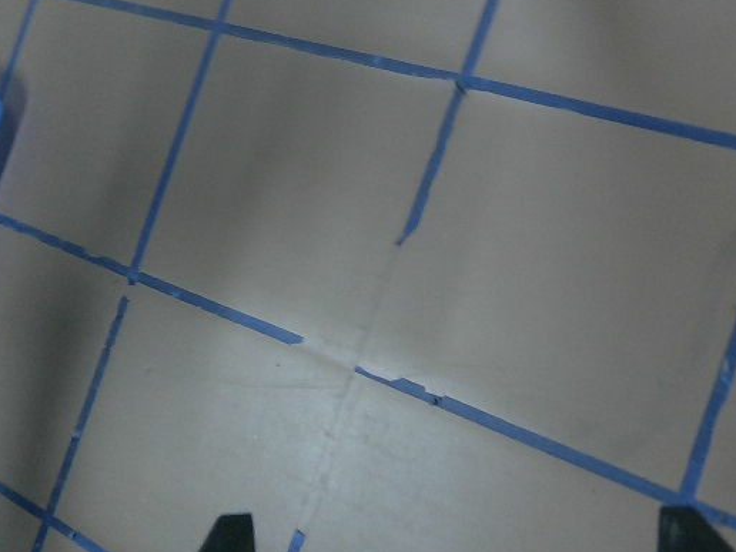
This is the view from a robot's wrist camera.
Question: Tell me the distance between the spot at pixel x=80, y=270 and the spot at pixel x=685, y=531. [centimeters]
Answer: 61.6cm

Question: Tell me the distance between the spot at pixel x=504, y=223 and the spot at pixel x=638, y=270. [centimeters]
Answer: 10.1cm

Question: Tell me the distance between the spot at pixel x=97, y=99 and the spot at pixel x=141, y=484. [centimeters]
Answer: 36.7cm

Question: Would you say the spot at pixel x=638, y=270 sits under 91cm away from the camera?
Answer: Yep

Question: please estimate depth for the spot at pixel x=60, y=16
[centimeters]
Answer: 69.6cm

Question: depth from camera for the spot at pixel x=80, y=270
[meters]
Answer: 0.643m

